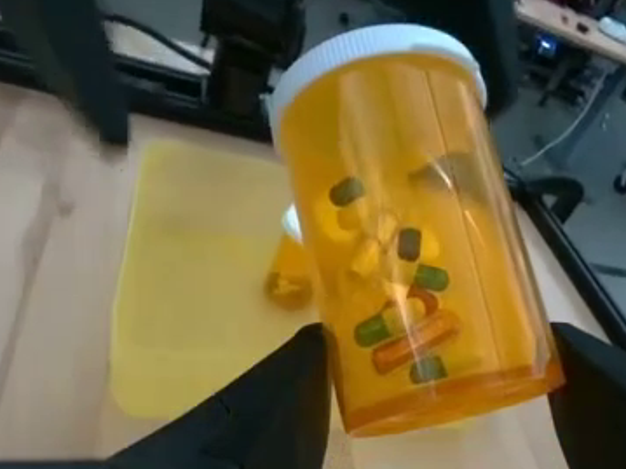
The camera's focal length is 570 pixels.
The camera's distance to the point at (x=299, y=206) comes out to 107 mm.
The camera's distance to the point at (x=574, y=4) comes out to 3275 mm.
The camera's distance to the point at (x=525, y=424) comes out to 401 mm.
